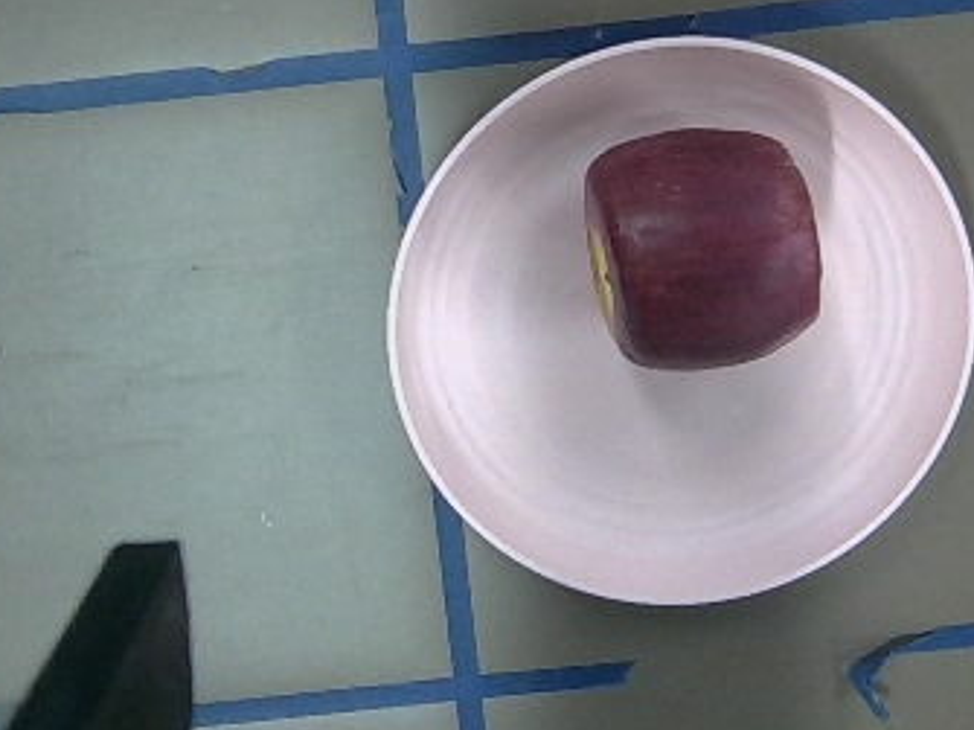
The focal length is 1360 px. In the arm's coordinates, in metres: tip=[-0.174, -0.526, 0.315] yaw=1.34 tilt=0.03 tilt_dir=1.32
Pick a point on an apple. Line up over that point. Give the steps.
Apple: pixel (705, 248)
Where the gripper would land: (523, 170)
Offset right in the picture ≈ 0.051 m
Offset up in the picture ≈ -0.014 m
Picture right, in the arm's axes = (cos(yaw), sin(yaw)) = (cos(1.34), sin(1.34)) = (0.229, 0.973)
Picture up, in the arm's axes = (-sin(yaw), cos(yaw)) = (-0.973, 0.229)
Move = offset right × picture right + offset up × picture up = 0.051 × (0.229, 0.973) + (-0.014) × (-0.973, 0.229) = (0.025, 0.046) m
Target = tip + move = (-0.174, -0.526) + (0.025, 0.046) = (-0.149, -0.480) m
Distance to move = √(0.025² + 0.046²) = 0.052 m
Already lined up (within 0.02 m)? 0.052 ≥ 0.02, so no
